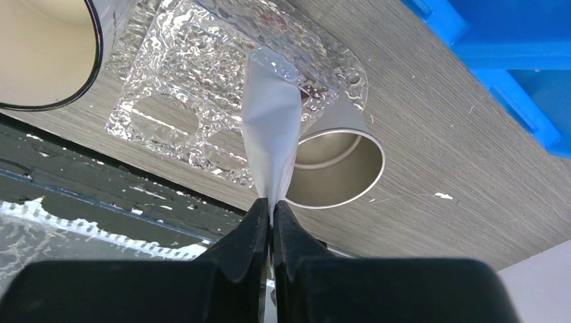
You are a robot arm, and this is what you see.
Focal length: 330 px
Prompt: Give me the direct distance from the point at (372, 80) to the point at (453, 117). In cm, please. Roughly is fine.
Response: 10

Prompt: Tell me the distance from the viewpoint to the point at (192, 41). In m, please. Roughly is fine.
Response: 0.15

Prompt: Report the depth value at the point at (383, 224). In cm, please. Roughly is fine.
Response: 44

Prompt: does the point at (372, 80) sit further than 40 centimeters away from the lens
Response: no

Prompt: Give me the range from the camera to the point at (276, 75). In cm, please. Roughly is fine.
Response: 17

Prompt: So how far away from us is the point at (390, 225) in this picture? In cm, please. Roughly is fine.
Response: 44

